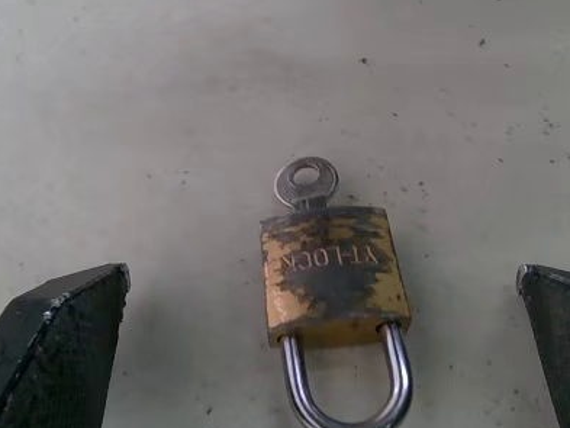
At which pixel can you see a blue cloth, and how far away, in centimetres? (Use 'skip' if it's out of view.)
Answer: skip
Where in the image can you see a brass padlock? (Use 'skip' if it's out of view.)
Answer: [332, 283]
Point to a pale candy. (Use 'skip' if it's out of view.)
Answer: skip
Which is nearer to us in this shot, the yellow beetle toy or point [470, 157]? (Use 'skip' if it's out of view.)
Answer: skip
